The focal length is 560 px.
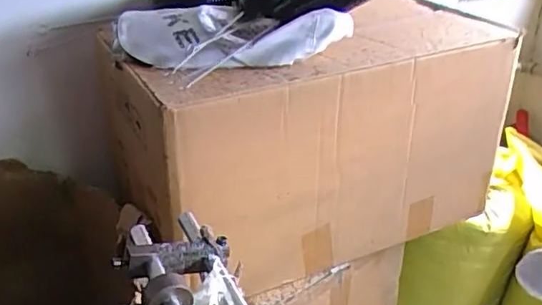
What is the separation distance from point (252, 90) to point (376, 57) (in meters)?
0.192

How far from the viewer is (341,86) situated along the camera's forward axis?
684 millimetres

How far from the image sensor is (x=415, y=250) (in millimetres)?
1032

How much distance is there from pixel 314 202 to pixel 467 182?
0.296 metres

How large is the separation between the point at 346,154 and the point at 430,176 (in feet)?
0.642

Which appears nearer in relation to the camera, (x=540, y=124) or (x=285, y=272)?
(x=285, y=272)

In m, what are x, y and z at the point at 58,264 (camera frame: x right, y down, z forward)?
(-0.367, 0.193, 0.959)

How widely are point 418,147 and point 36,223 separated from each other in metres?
0.627

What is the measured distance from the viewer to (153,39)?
73.2 centimetres

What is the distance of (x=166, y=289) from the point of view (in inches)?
17.16

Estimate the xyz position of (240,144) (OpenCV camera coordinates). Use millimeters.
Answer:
(-35, -9, 643)

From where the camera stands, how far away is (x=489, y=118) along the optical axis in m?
0.865

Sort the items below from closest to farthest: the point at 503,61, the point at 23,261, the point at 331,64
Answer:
the point at 331,64, the point at 503,61, the point at 23,261

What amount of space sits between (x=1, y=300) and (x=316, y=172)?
616mm

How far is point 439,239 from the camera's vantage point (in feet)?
3.313

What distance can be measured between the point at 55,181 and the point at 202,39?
382mm

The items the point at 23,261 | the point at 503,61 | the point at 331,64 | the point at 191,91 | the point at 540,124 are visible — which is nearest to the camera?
the point at 191,91

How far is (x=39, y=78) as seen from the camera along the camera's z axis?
837 mm

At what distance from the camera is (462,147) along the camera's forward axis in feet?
2.872

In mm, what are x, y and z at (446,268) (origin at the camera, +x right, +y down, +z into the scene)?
(317, 209, 1030)

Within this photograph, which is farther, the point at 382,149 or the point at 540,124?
the point at 540,124

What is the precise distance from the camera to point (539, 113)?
1.342 metres

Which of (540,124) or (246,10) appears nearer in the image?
(246,10)
